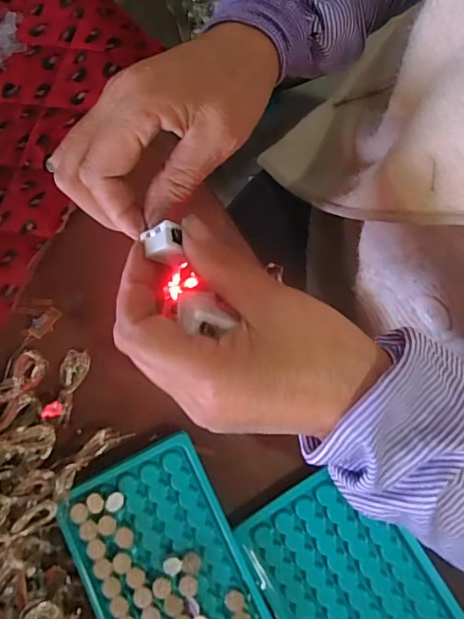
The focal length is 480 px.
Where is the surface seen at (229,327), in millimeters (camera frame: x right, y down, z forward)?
(-1, 5, 225)

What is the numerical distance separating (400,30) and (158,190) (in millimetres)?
285

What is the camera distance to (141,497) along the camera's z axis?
33.3cm

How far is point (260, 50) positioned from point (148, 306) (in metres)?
0.143

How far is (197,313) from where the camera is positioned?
8.68 inches

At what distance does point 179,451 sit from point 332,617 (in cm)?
13.3

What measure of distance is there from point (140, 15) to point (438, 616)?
63.0cm

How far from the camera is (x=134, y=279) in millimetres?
227

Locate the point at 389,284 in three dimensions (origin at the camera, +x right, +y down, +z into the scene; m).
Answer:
(0.107, -0.022, 0.333)

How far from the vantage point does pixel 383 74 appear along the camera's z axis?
0.396 m

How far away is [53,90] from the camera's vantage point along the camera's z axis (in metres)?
0.324

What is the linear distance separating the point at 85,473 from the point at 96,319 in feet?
0.314

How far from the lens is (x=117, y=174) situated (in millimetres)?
220

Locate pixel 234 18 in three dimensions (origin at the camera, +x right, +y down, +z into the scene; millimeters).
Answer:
(1, -159, 230)

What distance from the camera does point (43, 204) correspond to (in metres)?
0.328

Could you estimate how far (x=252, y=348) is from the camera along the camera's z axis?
0.213 metres

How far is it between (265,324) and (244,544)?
17.9 cm

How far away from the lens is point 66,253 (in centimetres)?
33.4
